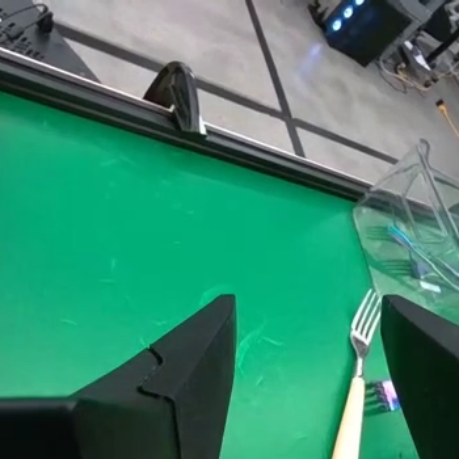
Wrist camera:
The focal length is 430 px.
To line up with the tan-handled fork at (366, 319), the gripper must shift right.
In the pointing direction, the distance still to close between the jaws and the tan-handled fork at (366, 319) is 24.7 cm.
